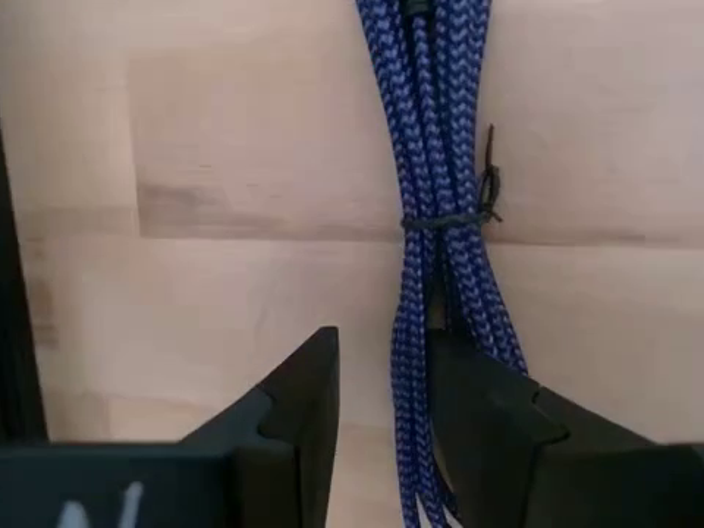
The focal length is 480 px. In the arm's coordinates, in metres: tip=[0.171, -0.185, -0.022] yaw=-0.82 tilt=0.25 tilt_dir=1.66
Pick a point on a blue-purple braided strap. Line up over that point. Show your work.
Blue-purple braided strap: pixel (462, 169)
Where the gripper would land: (388, 351)
Error right in the picture ≈ 0.015 m
Error up in the picture ≈ 0.041 m
Picture right, in the arm's axes = (cos(yaw), sin(yaw)) = (cos(-0.82), sin(-0.82)) = (0.682, -0.731)
Picture up, in the arm's axes = (-sin(yaw), cos(yaw)) = (0.731, 0.682)
Move = error right × picture right + error up × picture up = 0.015 × (0.682, -0.731) + 0.041 × (0.731, 0.682) = (0.040, 0.017) m
Target = tip + move = (0.171, -0.185) + (0.040, 0.017) = (0.211, -0.168) m
Distance to move = √(0.040² + 0.017²) = 0.043 m
Lined up before the move (within 0.02 m)? 0.043 ≥ 0.02, so no
